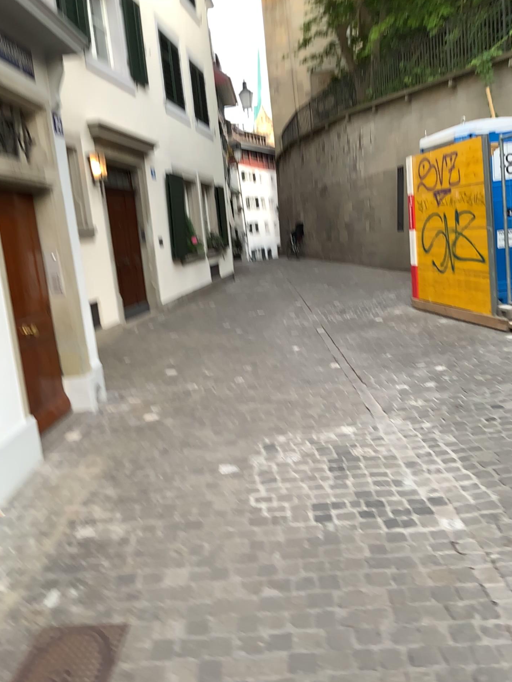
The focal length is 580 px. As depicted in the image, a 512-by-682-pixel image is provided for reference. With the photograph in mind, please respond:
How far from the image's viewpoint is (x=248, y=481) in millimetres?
3358

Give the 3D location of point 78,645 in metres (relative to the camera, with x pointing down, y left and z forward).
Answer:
(1.13, 0.66, 2.15)

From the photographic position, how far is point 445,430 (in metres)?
3.86

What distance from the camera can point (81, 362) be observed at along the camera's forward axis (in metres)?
4.95

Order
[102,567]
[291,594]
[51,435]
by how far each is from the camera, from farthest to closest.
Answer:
[51,435] > [102,567] > [291,594]

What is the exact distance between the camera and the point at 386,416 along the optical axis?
4.22 metres

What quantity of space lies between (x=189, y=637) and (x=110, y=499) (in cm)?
125

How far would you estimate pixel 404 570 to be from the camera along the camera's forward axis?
95.8 inches

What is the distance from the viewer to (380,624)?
2.14m

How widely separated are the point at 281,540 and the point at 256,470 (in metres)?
0.81

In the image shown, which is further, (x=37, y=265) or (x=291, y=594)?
(x=37, y=265)

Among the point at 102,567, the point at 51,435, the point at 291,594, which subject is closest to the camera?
the point at 291,594

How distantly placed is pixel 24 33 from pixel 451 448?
13.5 ft

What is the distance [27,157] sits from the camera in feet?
13.8

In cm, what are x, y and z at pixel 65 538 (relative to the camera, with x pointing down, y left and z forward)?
(98, 95, 288)

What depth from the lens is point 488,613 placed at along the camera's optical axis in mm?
2159

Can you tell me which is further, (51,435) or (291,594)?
(51,435)

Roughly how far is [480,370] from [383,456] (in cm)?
190

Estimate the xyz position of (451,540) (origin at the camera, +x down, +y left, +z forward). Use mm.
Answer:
(903, -882, 2614)

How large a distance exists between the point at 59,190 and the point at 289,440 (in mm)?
2676

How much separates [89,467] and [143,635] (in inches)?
65.2

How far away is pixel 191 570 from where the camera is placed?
2539mm
